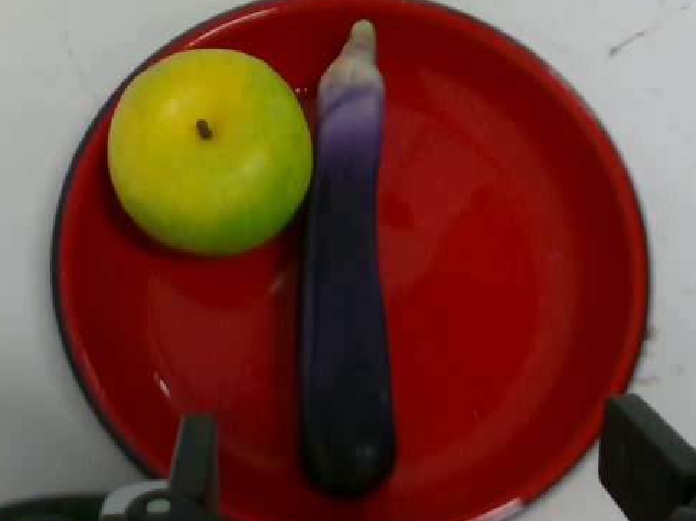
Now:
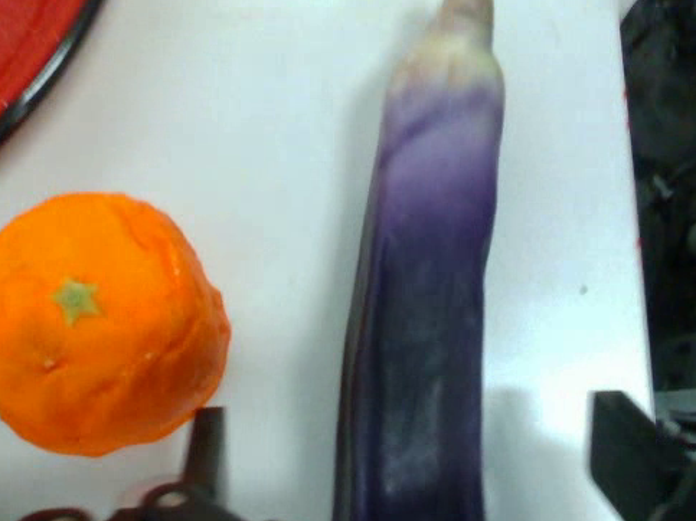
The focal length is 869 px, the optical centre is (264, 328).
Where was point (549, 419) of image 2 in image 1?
out of view
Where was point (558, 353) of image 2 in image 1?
out of view
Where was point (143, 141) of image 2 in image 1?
out of view
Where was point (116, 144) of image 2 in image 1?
out of view
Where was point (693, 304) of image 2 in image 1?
out of view
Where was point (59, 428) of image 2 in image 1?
out of view
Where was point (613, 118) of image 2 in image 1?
out of view
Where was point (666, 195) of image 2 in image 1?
out of view
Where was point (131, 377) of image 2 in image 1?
out of view
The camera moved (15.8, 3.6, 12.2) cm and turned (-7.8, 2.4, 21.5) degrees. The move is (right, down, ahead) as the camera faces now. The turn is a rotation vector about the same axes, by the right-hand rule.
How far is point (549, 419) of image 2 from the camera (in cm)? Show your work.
In image 1: out of view, so can't triangulate
Depth by eye ≈ 22.9 cm
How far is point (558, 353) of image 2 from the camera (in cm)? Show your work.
In image 1: out of view, so can't triangulate
Depth by eye ≈ 23.1 cm
